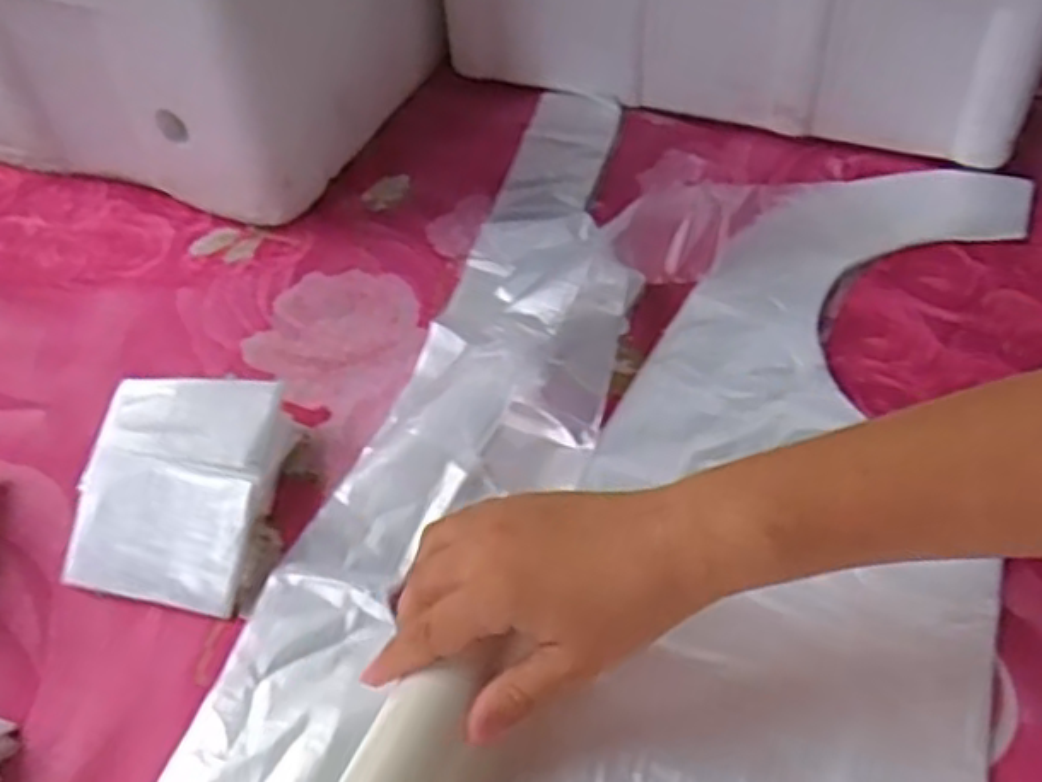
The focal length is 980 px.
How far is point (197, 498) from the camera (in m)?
0.462
